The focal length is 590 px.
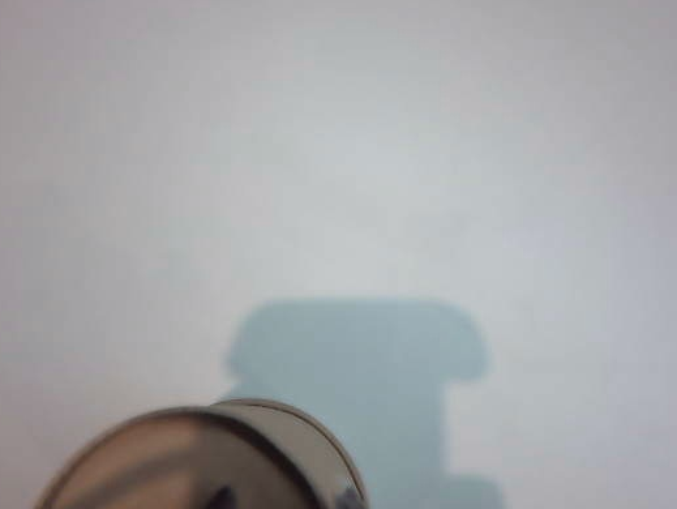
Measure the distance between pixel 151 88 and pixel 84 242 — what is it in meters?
0.07

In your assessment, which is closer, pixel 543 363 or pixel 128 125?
pixel 543 363

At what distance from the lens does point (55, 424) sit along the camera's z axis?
195 mm

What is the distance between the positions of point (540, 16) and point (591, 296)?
0.403 ft

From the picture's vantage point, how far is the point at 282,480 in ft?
0.33

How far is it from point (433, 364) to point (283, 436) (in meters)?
0.06

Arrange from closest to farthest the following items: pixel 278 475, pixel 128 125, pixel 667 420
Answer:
pixel 278 475 → pixel 667 420 → pixel 128 125

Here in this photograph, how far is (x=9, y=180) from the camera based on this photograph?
0.22 m

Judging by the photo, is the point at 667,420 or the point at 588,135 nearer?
the point at 667,420

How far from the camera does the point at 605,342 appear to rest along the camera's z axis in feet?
0.68

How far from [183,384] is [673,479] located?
0.540ft

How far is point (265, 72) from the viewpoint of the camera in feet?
0.79

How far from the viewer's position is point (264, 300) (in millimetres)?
210

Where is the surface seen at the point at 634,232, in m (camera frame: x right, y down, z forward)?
(0.110, -0.008, 0.222)

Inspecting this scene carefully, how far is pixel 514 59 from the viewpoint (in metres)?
0.24

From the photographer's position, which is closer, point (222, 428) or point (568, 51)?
point (222, 428)

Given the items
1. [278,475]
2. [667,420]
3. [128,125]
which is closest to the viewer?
[278,475]

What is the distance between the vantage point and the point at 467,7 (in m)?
0.25

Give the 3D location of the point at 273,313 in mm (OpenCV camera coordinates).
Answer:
(-23, 21, 208)

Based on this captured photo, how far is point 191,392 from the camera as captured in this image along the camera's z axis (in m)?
0.20

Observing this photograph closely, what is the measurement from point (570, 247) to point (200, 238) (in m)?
0.14

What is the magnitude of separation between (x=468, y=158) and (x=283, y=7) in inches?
4.00

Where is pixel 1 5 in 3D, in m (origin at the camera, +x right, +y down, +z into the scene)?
(-0.140, -0.103, 0.248)
